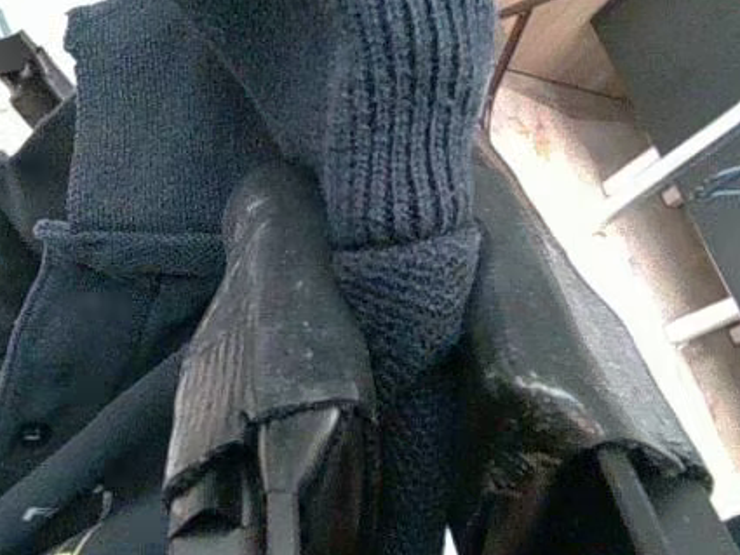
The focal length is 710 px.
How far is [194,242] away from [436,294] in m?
0.068

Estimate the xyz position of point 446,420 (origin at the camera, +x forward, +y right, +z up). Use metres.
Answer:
(0.065, 0.007, -0.013)

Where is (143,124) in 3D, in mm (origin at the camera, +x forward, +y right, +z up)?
(116, -39, 26)

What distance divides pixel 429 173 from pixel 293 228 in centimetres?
1.4

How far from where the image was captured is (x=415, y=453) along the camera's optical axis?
0.066m

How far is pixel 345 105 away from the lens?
0.060 meters

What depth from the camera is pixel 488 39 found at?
0.061 meters

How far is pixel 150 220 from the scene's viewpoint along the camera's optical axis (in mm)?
119

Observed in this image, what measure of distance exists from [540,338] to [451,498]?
0.060ft

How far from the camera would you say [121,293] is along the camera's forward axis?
0.434 ft

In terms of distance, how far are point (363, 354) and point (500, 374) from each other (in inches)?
0.43

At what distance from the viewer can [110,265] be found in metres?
0.125

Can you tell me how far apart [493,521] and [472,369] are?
13 millimetres

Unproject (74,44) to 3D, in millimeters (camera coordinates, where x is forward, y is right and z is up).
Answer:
(117, -52, 41)

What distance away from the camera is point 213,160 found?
0.113m

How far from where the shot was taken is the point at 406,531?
0.226 ft

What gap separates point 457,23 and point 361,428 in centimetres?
3.4

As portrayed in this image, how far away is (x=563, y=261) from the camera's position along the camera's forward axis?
6.8cm
